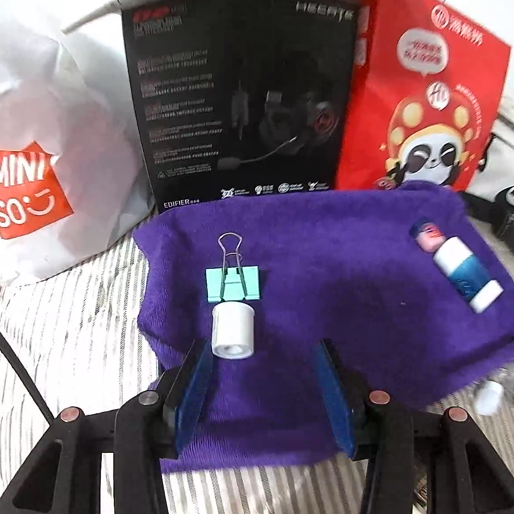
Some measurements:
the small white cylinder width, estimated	28 mm
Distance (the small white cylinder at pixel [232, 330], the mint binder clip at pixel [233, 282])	50 mm
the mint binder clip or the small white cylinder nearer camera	The small white cylinder
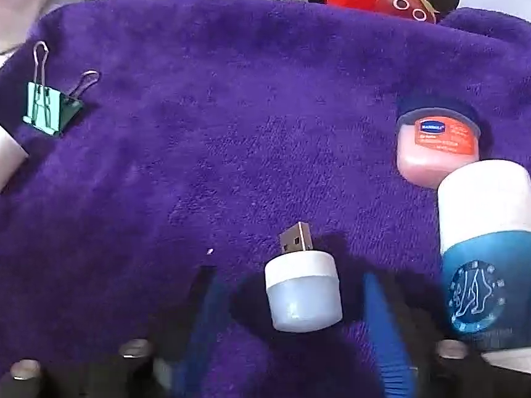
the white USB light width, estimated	23 mm
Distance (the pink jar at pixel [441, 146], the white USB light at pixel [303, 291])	75 mm
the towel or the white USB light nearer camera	The white USB light
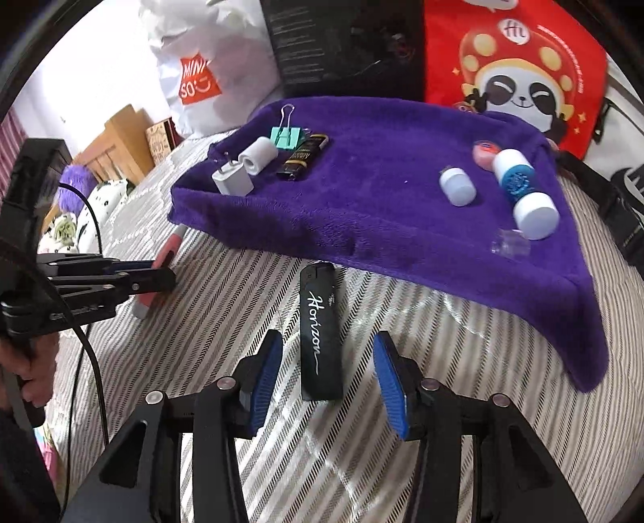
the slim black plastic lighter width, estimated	23 mm
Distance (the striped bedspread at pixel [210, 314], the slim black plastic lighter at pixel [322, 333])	84 mm
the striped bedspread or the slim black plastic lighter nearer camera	The slim black plastic lighter
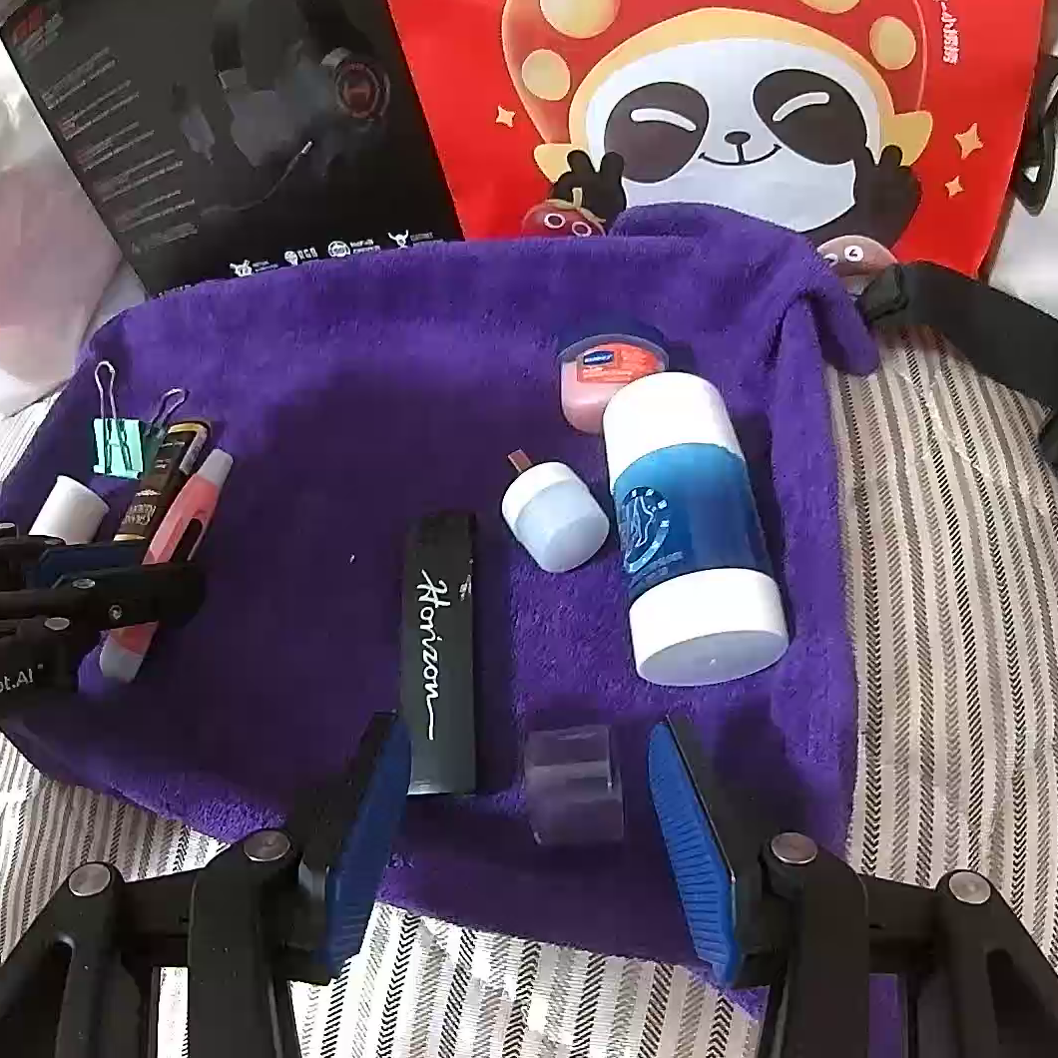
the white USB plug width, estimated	23 mm
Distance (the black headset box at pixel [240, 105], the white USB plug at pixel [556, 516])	236 mm
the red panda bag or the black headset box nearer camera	The red panda bag
